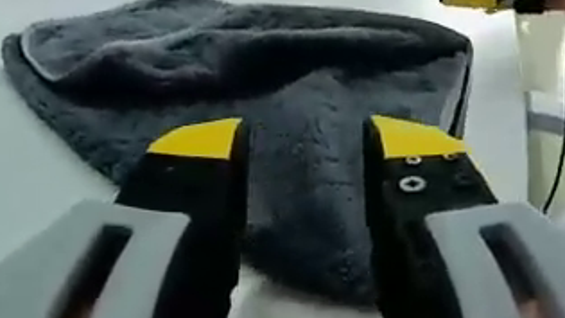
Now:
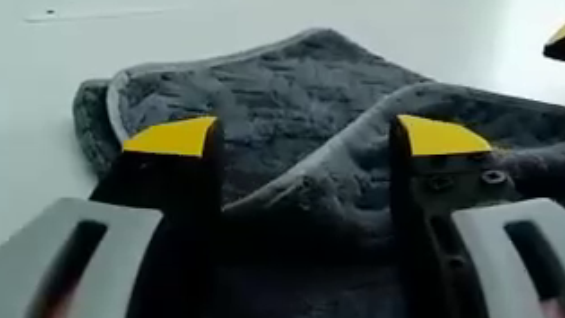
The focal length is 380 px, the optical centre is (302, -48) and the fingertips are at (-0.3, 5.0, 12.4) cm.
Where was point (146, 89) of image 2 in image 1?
[47, 34]
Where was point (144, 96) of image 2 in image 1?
[46, 38]
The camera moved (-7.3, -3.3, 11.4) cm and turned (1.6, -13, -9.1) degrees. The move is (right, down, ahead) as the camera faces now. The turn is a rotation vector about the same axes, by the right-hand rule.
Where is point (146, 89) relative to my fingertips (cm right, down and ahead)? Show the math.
Match in image 1: (47, 34)
Lens distortion: significant, but it mostly cancels in the depth
Corrected for the turn = (47, 34) rotated by (-1.6, 13, 9.1) degrees = (147, 5)
Disparity in y = 5 - 89 = -84 px
Pixels from centre = 5 - (-48) = 53 px
Depth = (focal length * move down - pixels from centre * move ahead) / disparity = (380 * (-3.3) - 53 * 11.4) / (-84) = (-1254 - 604.2) / (-84) = -1858.2 / (-84) = 22.1 cm
Right of the camera ≈ -10.1 cm
Down from the camera ≈ 8.9 cm
Offset = (right, down, depth) - fingertips = (-10.1, 8.9, 22.1) - (-0.3, 5.0, 12.4) = (-9.8, 3.9, 9.7) cm
Between the fingers? no
